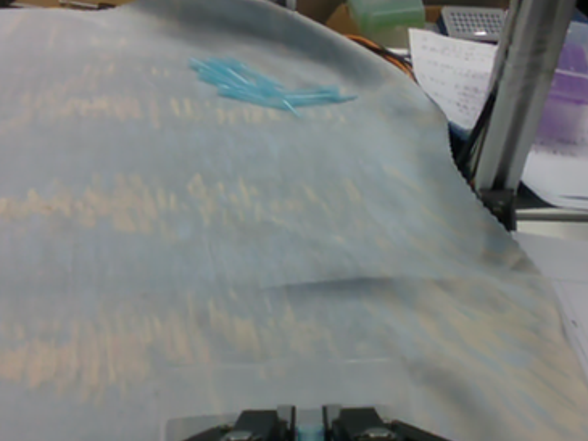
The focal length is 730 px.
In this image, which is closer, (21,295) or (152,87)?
(21,295)

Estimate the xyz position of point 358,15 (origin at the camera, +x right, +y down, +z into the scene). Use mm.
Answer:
(163, -520, 1837)

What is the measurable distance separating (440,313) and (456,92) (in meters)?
0.323

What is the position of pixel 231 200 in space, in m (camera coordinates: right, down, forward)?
(-0.046, -0.015, 0.535)

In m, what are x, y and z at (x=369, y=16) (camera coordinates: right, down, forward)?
(0.188, -0.506, 1.802)

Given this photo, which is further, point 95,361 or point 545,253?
point 545,253

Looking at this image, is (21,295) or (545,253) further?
(545,253)

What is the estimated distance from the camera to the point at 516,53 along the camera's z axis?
0.450 metres

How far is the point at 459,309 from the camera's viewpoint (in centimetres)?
45.7

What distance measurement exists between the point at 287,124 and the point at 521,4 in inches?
9.55

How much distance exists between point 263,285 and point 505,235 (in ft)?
0.560

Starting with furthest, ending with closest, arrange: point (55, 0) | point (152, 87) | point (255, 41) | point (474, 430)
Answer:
point (55, 0) > point (255, 41) > point (152, 87) > point (474, 430)

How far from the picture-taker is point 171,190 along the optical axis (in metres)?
0.538

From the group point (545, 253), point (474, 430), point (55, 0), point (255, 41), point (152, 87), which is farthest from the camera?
point (55, 0)

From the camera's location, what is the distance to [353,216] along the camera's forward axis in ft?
1.741

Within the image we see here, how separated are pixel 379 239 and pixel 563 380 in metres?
0.159

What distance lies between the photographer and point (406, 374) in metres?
0.414

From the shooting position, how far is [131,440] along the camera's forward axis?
0.367 metres

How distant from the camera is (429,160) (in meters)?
0.584

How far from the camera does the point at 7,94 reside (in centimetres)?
62.8

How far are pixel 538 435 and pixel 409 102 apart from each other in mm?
344

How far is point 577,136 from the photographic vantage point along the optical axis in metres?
0.662
